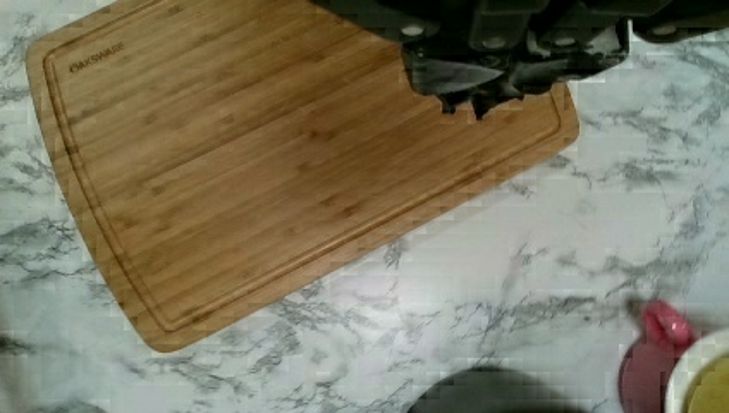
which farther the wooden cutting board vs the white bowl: the wooden cutting board
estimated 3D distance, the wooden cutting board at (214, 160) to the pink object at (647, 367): 15.1 inches
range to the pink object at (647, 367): 16.3 inches
